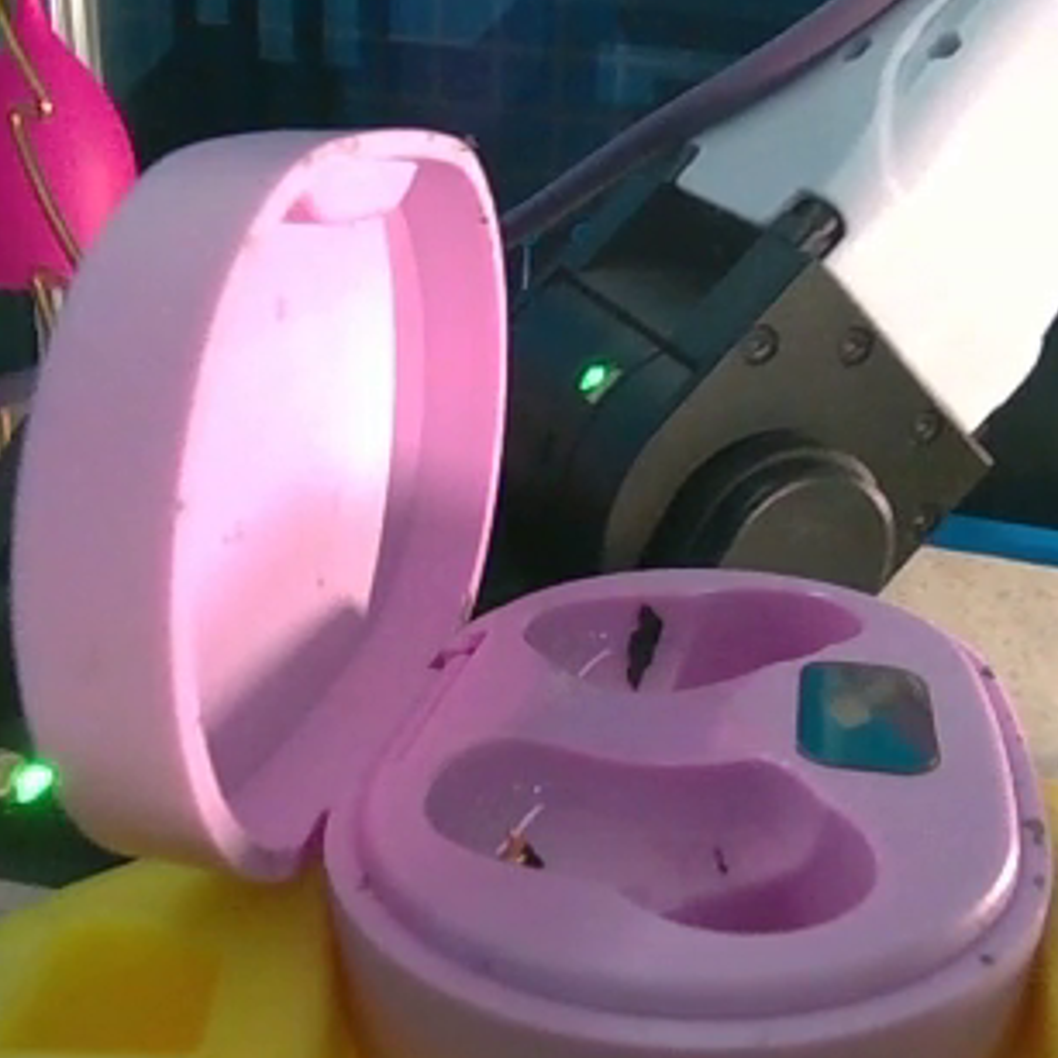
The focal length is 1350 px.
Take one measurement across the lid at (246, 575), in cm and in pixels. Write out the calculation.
Real size: about 4.3 cm
Opposite edges: (213, 861), (298, 136)
Apparent size = sqrt((298 - 213)^2 + (861 - 136)^2) = 730 px
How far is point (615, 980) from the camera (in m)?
0.07
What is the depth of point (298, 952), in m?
0.08
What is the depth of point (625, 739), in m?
0.09
